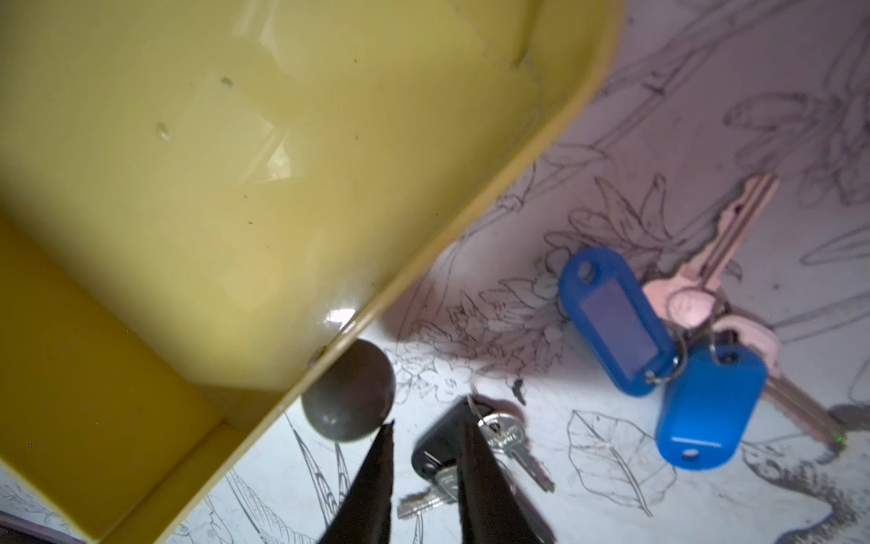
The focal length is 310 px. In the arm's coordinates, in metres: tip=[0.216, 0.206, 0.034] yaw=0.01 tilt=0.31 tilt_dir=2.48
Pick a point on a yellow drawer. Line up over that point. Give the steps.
Yellow drawer: pixel (235, 188)
Going straight down, the gripper lands at: (448, 382)
Gap right in the image ~ -0.079 m
Gap up in the image ~ 0.070 m
Image right, in the arm's axes = (cos(yaw), sin(yaw)) = (cos(0.01), sin(0.01)) = (1.000, 0.010)
Image up, in the arm's axes = (-sin(yaw), cos(yaw)) = (-0.010, 1.000)
Move = gap right * image right + gap up * image up = -0.079 * (1.000, 0.010) + 0.070 * (-0.010, 1.000) = (-0.080, 0.069) m
Goal = tip + move = (0.216, 0.206) + (-0.080, 0.069) = (0.136, 0.275) m
Distance to move = sqrt((-0.080)**2 + 0.069**2) = 0.106 m
Lined up before moving (within 0.02 m)? 0.106 >= 0.02, so no
